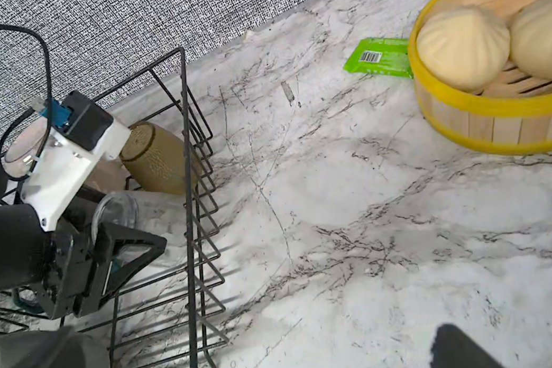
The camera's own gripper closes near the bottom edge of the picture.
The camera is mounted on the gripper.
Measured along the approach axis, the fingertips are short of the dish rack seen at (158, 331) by 19 centimetres.
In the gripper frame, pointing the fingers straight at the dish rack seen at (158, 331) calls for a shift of 11 centimetres to the left and 24 centimetres down.
